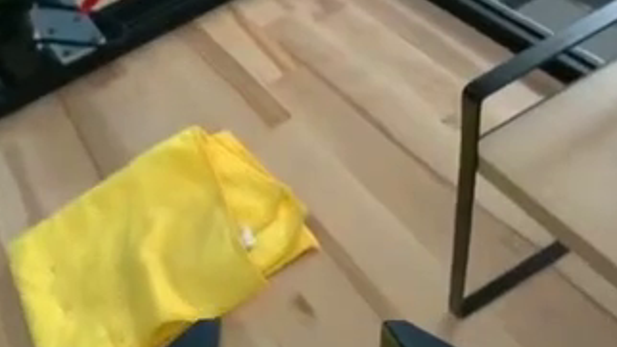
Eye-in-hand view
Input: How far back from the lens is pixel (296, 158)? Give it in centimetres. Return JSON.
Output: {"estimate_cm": 51.6}
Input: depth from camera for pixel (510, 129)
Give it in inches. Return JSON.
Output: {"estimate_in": 11.7}
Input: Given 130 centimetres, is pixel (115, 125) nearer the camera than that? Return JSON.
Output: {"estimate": true}
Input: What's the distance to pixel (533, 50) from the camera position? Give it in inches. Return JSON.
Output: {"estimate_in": 11.0}
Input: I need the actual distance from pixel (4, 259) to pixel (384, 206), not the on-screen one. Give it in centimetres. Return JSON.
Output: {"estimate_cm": 31.0}
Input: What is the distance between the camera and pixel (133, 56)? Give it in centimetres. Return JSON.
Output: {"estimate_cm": 65.7}
